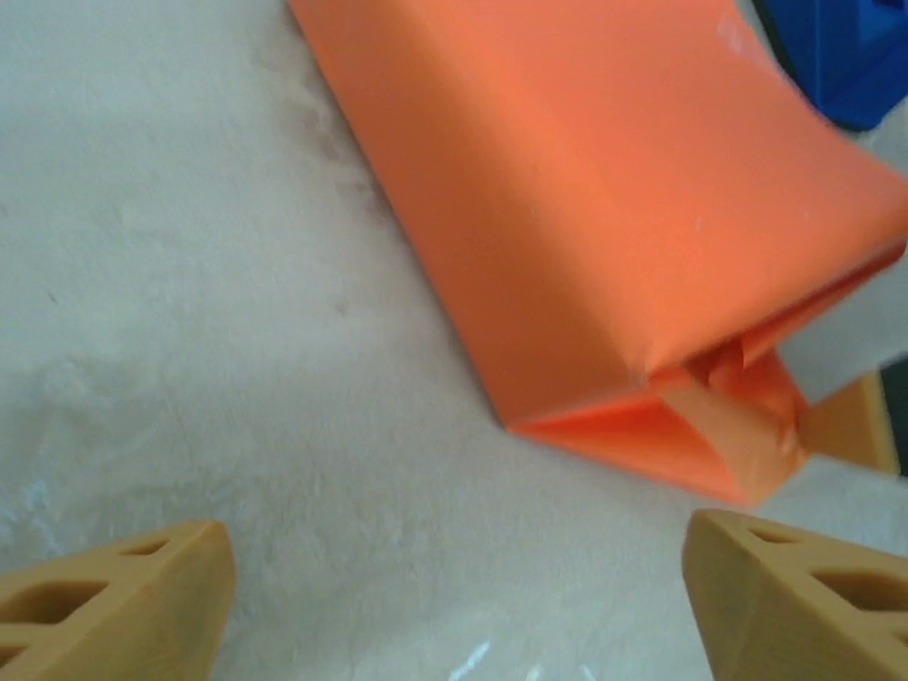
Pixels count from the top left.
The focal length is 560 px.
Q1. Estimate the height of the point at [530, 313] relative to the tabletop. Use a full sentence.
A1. Measured up from the tabletop, the point at [530, 313] is at 4.4 centimetres.

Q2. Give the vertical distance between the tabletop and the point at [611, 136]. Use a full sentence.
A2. The point at [611, 136] is 7.5 centimetres above the tabletop.

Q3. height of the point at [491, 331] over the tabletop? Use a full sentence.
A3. Measured up from the tabletop, the point at [491, 331] is at 2.3 centimetres.

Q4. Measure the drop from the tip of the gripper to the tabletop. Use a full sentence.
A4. The tool tip's height over the tabletop is 8.4 centimetres.

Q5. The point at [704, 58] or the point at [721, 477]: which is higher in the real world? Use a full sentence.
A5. The one that's higher is the point at [704, 58].

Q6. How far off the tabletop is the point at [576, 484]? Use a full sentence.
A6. The point at [576, 484] is 0.0 centimetres above the tabletop.

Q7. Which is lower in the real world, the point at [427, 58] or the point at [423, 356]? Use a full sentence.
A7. The one that's lower is the point at [423, 356].

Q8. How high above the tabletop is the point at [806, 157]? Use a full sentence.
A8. Relative to the tabletop, the height of the point at [806, 157] is 7.7 centimetres.

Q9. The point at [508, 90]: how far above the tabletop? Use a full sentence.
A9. Relative to the tabletop, the height of the point at [508, 90] is 7.1 centimetres.

